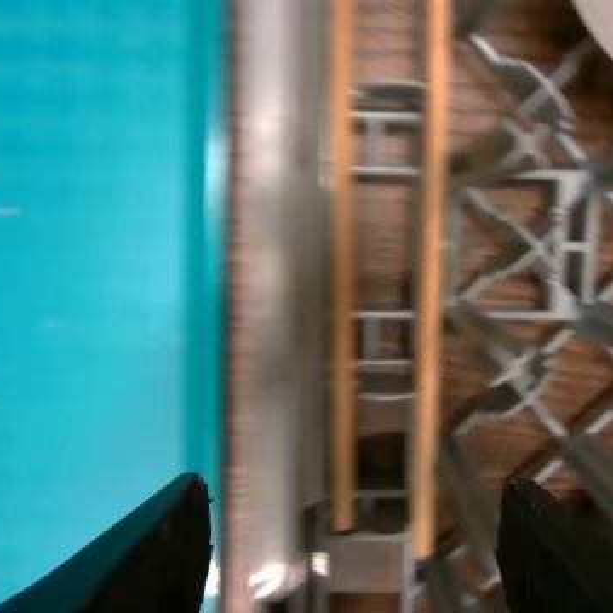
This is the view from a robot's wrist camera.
In the plane normal to the approach direction, the tool must move to align with the teal tray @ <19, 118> by 12.6 centimetres to the left and 4.9 centimetres up.
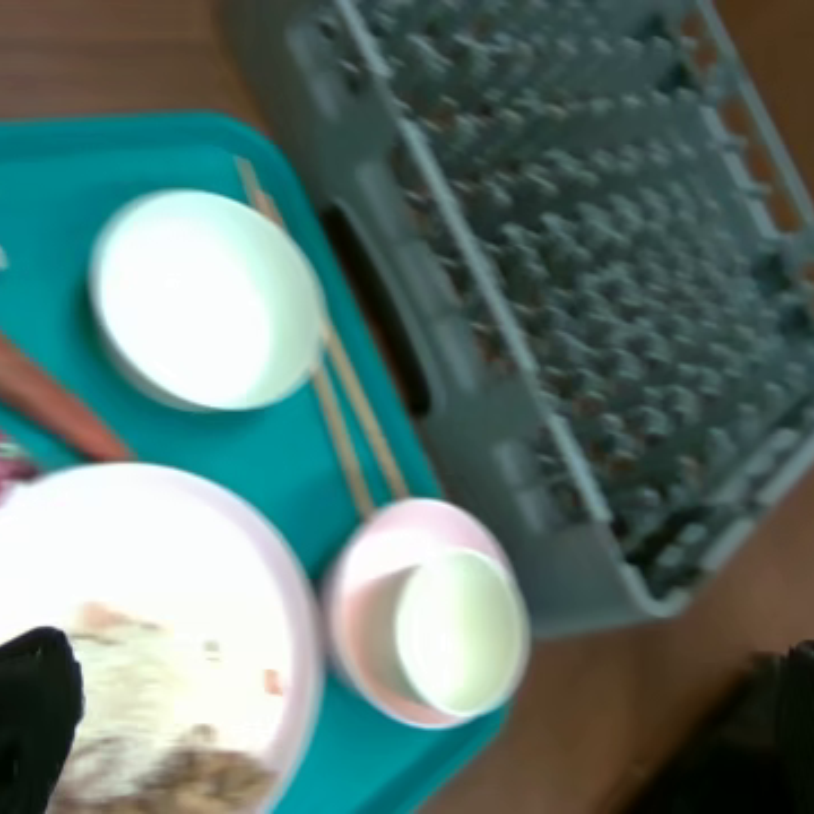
In the plane normal to the approach direction, the tool must move to align with the teal tray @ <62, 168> by 19.9 centimetres to the left and 1.5 centimetres up.
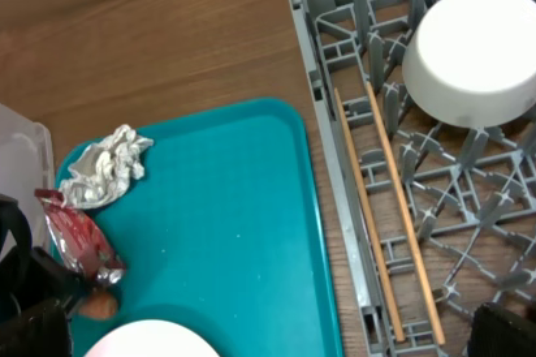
In the plane normal to the approach direction, the tool must move to align with the white bowl @ <475, 63> by 15.8 centimetres to the right and 1.2 centimetres up.
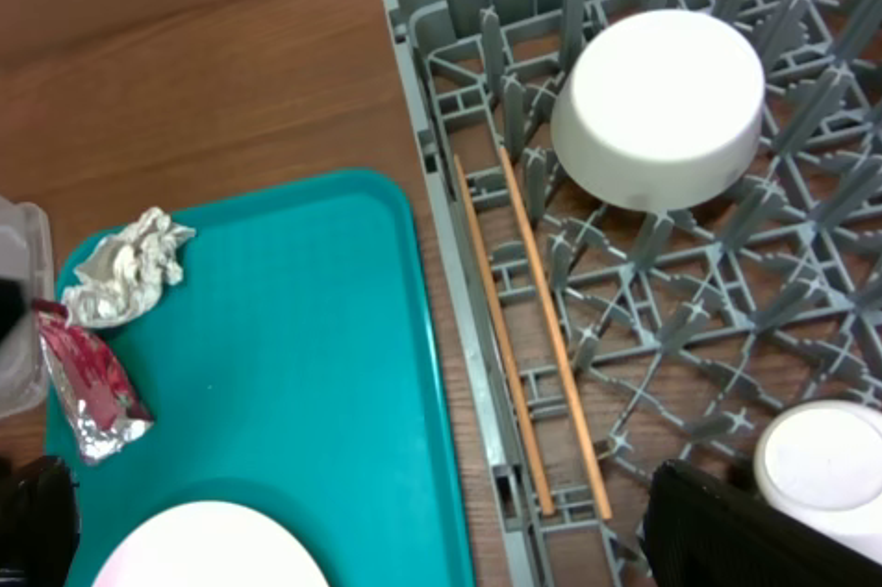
In the plane normal to the approach direction, the tool must move to align with the white cup @ <658, 106> by 16.1 centimetres to the right and 1.8 centimetres up.
